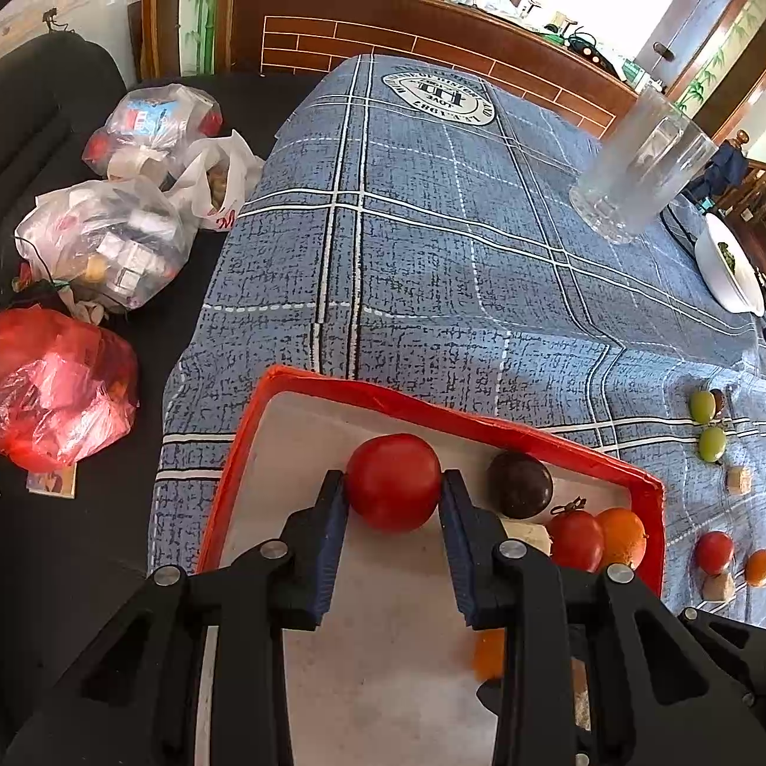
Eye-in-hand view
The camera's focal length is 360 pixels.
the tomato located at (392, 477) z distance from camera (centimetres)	10.6
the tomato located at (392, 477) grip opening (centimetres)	3.0
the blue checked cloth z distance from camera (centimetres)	19.1
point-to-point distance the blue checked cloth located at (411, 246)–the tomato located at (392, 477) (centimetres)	13.5
